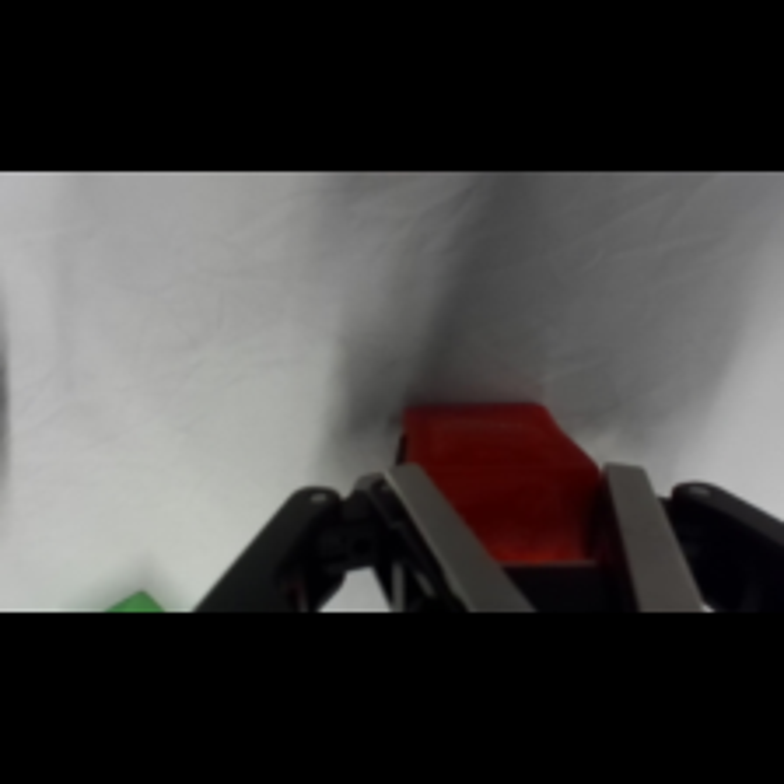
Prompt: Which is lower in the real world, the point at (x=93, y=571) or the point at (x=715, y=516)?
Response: Of the point at (x=93, y=571) and the point at (x=715, y=516), the point at (x=93, y=571) is lower.

